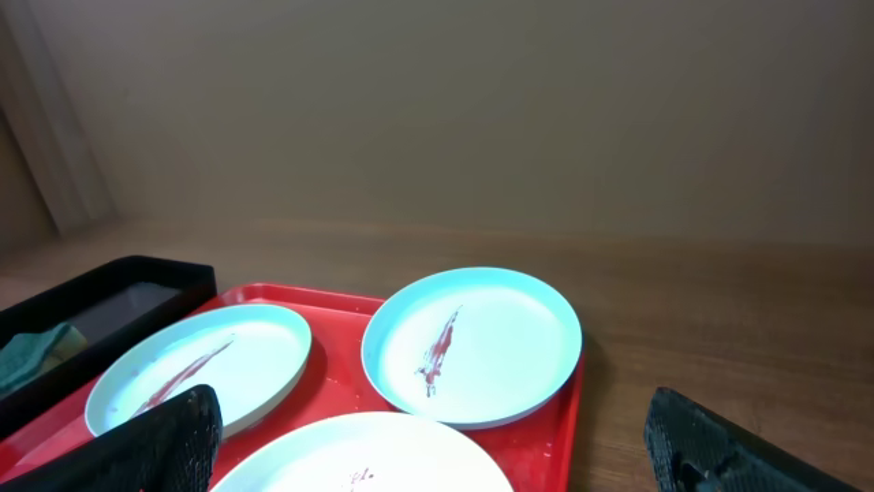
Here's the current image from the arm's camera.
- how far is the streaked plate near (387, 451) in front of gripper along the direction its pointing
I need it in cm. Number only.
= 14.0
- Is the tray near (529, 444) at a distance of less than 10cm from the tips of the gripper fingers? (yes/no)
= no
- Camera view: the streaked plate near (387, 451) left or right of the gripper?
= left
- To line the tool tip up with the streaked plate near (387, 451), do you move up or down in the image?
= down
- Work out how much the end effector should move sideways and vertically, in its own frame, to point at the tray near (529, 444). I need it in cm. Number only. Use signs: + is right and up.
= (6.5, -17.8)
